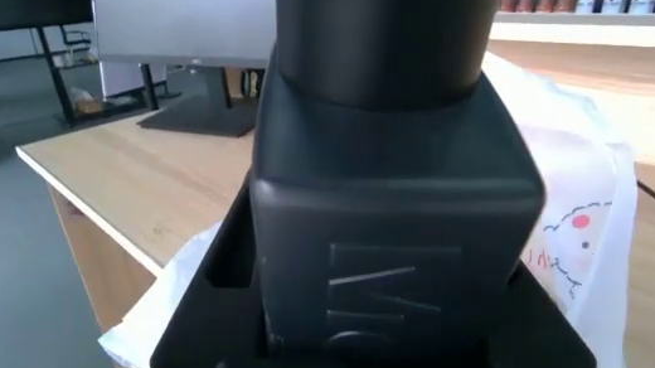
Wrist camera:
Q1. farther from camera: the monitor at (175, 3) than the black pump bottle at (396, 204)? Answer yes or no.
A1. Yes.

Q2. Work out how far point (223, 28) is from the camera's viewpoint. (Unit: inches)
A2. 26.0 in.

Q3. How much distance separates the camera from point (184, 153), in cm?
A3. 62.2 cm.

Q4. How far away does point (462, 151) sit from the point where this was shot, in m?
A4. 0.058 m.

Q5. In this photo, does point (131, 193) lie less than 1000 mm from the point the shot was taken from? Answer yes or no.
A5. Yes.

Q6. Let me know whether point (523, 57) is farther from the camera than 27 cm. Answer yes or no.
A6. Yes.

